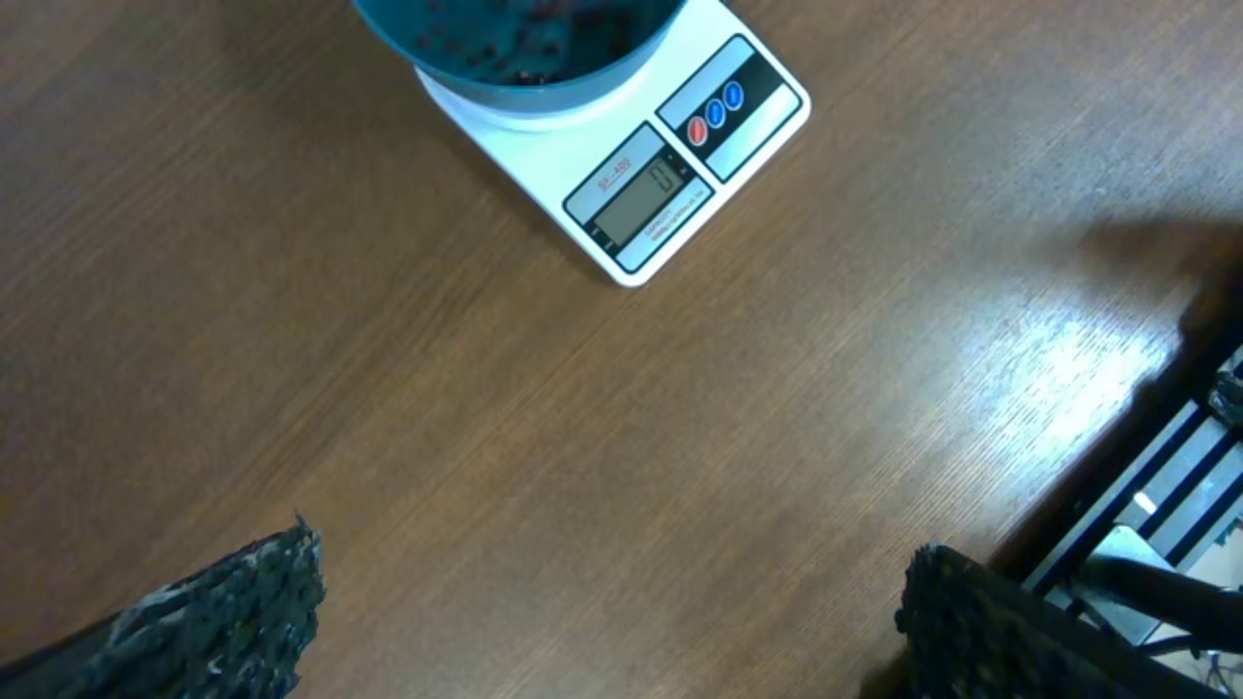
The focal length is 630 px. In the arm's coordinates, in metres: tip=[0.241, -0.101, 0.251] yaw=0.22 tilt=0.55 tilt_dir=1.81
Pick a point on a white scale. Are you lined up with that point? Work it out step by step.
White scale: pixel (632, 164)
Spot straight below the gripper: (625, 455)
Gap right in the image: about 0.002 m
Gap up in the image: about 0.159 m
Image right, in the arm's axes = (cos(yaw), sin(yaw)) = (cos(0.22), sin(0.22)) = (0.976, 0.218)
Image up, in the arm's axes = (-sin(yaw), cos(yaw)) = (-0.218, 0.976)
Move = gap right * image right + gap up * image up = 0.002 * (0.976, 0.218) + 0.159 * (-0.218, 0.976) = (-0.033, 0.156) m
Goal = tip + move = (0.241, -0.101) + (-0.033, 0.156) = (0.208, 0.055) m
Length of the move = sqrt((-0.033)^2 + 0.156^2) = 0.159 m
Lined up (within 0.02 m)? 0.159 >= 0.02, so no
